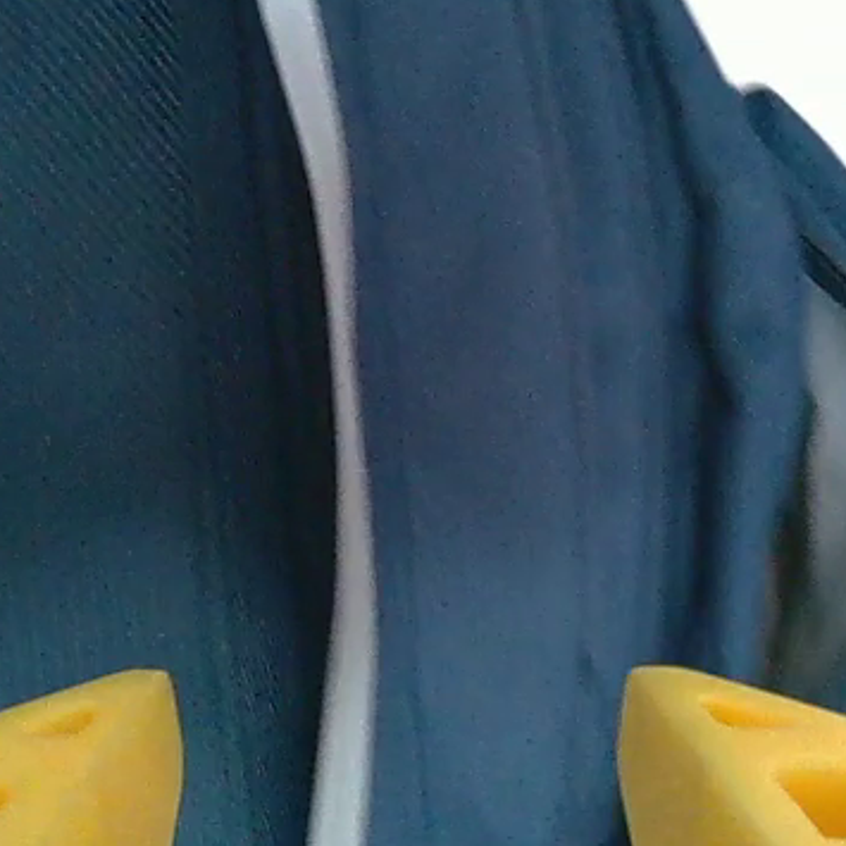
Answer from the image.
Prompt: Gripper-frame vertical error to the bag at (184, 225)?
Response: up 0.030 m

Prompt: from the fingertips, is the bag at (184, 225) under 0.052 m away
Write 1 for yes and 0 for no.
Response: 0

